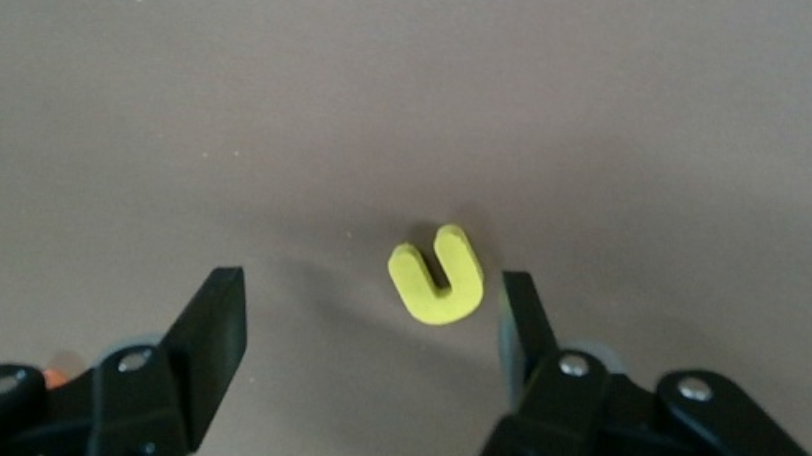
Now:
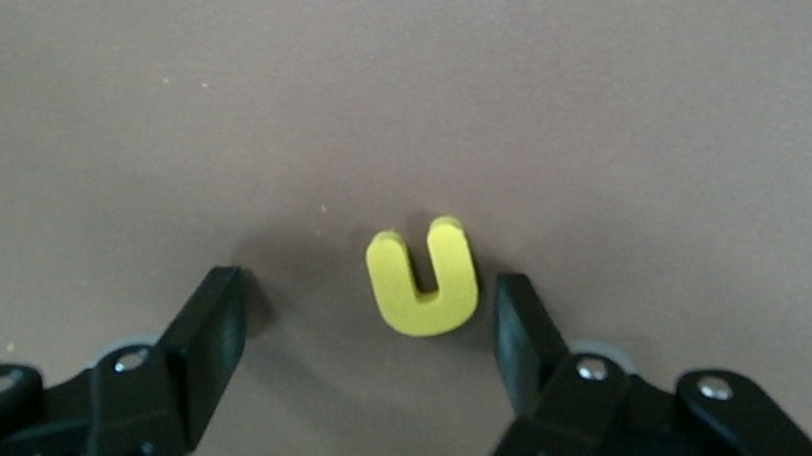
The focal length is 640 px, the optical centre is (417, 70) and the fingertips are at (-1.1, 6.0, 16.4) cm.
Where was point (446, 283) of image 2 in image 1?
[455, 280]
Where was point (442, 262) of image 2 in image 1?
[449, 263]
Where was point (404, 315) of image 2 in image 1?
[426, 308]
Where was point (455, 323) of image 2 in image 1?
[467, 313]
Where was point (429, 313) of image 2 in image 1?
[446, 305]
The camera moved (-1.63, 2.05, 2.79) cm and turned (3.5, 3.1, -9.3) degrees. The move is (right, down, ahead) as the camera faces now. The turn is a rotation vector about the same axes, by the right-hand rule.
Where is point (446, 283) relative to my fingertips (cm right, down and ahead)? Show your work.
In image 1: (455, 280)
Lens distortion: small
Without the rotation = (455, 280) rotated by (-3.5, -3.1, 9.3) degrees = (383, 325)
Parallax in x = 383 − 446 = -63 px
Pixels from centre = 383 − 417 = -34 px
Depth = (focal length × move right − pixels from centre × move ahead) / parallax = (640 × (-1.63) − (-34) × 2.79) / (-63) = (-1043.2 − (-94.86)) / (-63) = -948.34 / (-63) = 15.1 cm
Right of the camera = (x − centre x) × depth / focal length = (446 − 417) × 15.1 / 640 = 0.7 cm
Down from the camera = (y − centre y) × depth / focal length = (283 − 70) × 15.1 / 640 = 5.0 cm
Offset = (right, down, depth) − fingertips = (0.7, 5.0, 15.1) − (-1.1, 6.0, 16.4) = (1.8, -1.0, -1.3) cm
Is that point where the fingertips would close? maybe
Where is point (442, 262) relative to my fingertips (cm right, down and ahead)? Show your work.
In image 1: (449, 263)
Lens distortion: small
Without the rotation = (449, 263) rotated by (-3.5, -3.1, 9.3) degrees = (379, 306)
Parallax in x = 379 − 442 = -63 px
Pixels from centre = 379 − 417 = -38 px
Depth = (focal length × move right − pixels from centre × move ahead) / parallax = (640 × (-1.63) − (-38) × 2.79) / (-63) = (-1043.2 − (-106.02)) / (-63) = -937.18 / (-63) = 14.9 cm
Right of the camera = (x − centre x) × depth / focal length = (442 − 417) × 14.9 / 640 = 0.6 cm
Down from the camera = (y − centre y) × depth / focal length = (262 − 70) × 14.9 / 640 = 4.5 cm
Offset = (right, down, depth) − fingertips = (0.6, 4.5, 14.9) − (-1.1, 6.0, 16.4) = (1.7, -1.5, -1.5) cm
Is that point where the fingertips would close? maybe
